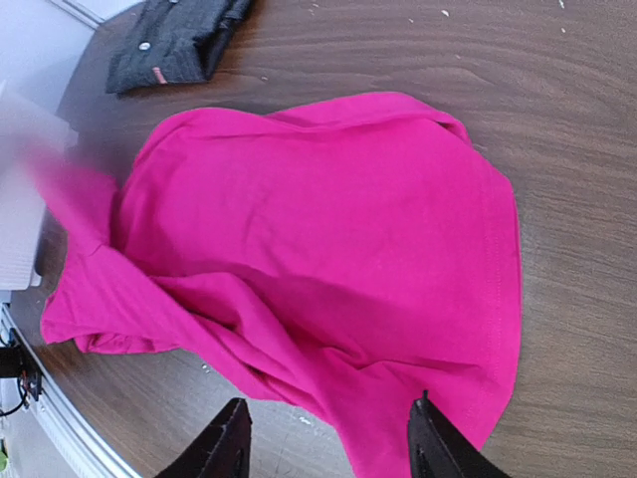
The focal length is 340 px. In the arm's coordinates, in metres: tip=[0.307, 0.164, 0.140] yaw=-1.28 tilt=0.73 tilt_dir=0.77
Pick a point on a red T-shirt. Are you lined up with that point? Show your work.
Red T-shirt: pixel (318, 249)
Where the gripper would land if it went straight down: (404, 358)
Error right in the picture ≈ -0.060 m
Error up in the picture ≈ 0.079 m
Picture right, in the arm's axes = (cos(yaw), sin(yaw)) = (cos(-1.28), sin(-1.28)) = (0.287, -0.958)
Picture up, in the arm's axes = (-sin(yaw), cos(yaw)) = (0.958, 0.287)
Move = error right × picture right + error up × picture up = -0.060 × (0.287, -0.958) + 0.079 × (0.958, 0.287) = (0.058, 0.080) m
Goal = tip + move = (0.307, 0.164) + (0.058, 0.080) = (0.365, 0.244) m
Length of the move = √(0.058² + 0.080²) = 0.099 m
Lined up (within 0.02 m)? 0.099 ≥ 0.02, so no
